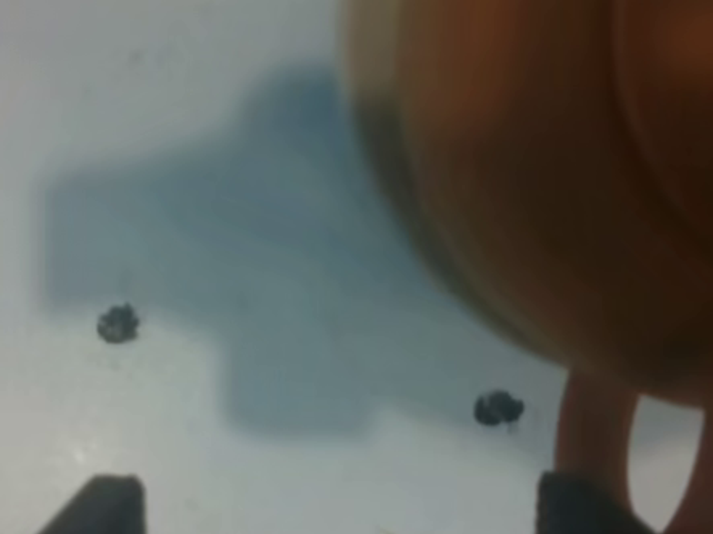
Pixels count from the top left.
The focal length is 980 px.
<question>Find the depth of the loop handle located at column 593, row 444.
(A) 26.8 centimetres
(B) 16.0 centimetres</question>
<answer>(B)</answer>
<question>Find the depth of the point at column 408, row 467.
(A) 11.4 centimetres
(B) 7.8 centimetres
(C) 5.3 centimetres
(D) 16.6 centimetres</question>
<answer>(D)</answer>
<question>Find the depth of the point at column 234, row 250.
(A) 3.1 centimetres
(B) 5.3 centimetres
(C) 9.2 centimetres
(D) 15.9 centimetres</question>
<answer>(D)</answer>
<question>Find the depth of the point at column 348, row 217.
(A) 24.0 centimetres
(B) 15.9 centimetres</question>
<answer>(B)</answer>
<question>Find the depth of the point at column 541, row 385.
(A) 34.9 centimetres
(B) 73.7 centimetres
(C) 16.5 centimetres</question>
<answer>(C)</answer>
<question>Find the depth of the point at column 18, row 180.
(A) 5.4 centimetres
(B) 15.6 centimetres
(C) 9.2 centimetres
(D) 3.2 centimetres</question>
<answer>(B)</answer>
